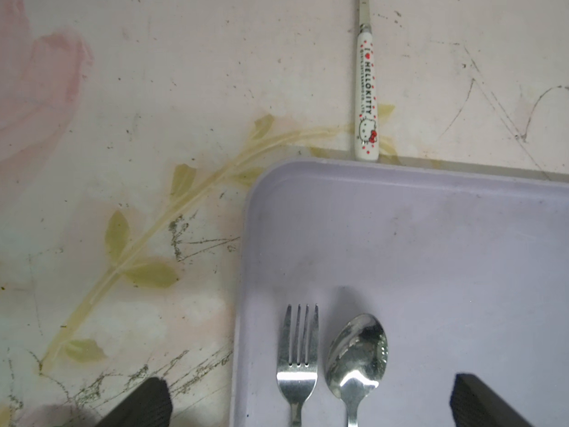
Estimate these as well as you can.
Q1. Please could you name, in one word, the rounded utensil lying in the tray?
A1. Spoon

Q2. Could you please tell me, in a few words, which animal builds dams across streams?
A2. The beaver.

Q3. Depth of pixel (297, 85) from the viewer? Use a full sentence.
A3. From where the picture was taken, pixel (297, 85) is about 0.201 m away.

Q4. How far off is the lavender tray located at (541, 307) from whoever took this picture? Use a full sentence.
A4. Looking through the camera, the lavender tray located at (541, 307) is about 0.196 m away.

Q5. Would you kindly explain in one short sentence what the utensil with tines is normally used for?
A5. It is normally used for picking up and eating food.

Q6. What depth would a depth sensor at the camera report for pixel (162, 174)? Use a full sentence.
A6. The distance between the lens and pixel (162, 174) is 0.189 m.

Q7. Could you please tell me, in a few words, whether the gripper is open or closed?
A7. It is open.

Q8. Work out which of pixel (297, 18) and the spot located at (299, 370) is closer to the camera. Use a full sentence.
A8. Of the spot located at (299, 370) and pixel (297, 18), the one nearer the lens is the spot located at (299, 370).

